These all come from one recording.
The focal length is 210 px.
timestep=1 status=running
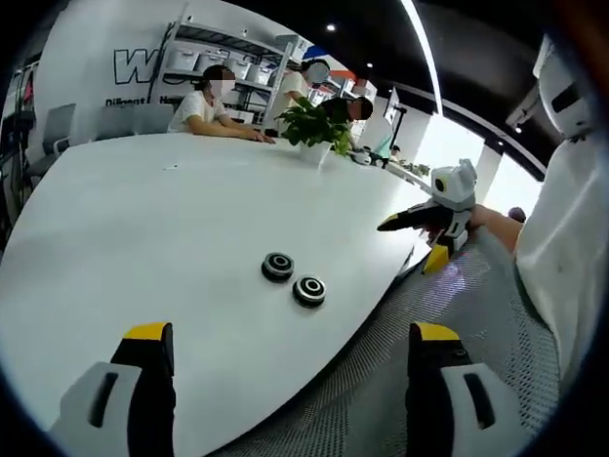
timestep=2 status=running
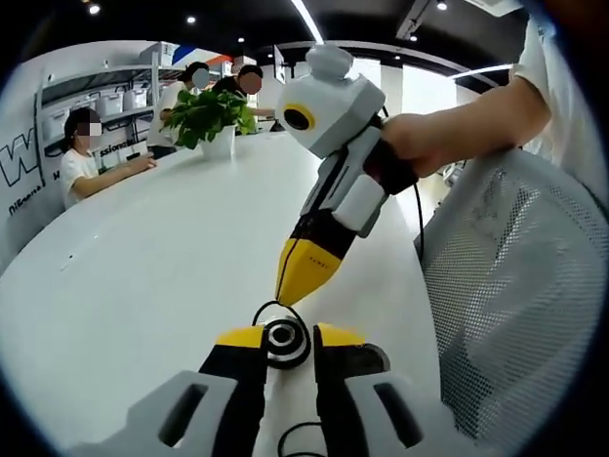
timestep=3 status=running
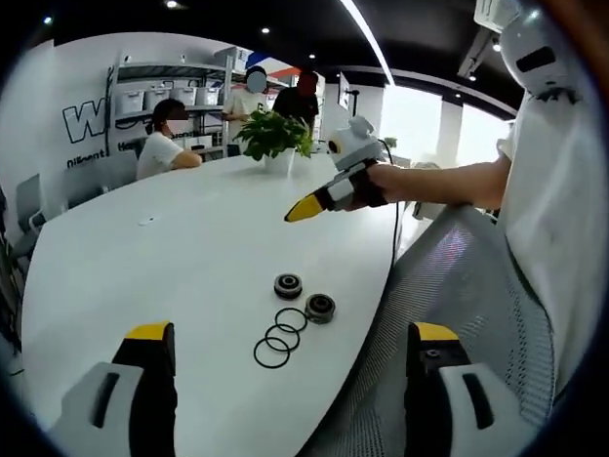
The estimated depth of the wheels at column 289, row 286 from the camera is 0.30 m.
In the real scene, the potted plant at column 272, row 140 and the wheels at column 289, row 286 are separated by 0.76 m, point to point.
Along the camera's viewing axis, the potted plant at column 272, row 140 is 0.87 m out.
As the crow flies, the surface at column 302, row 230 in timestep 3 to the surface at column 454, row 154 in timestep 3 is 5.78 m.
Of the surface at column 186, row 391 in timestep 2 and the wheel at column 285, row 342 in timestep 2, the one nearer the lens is the surface at column 186, row 391 in timestep 2.
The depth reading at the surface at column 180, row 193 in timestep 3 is 0.65 m.
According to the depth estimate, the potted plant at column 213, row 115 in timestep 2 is 0.61 m from the camera.
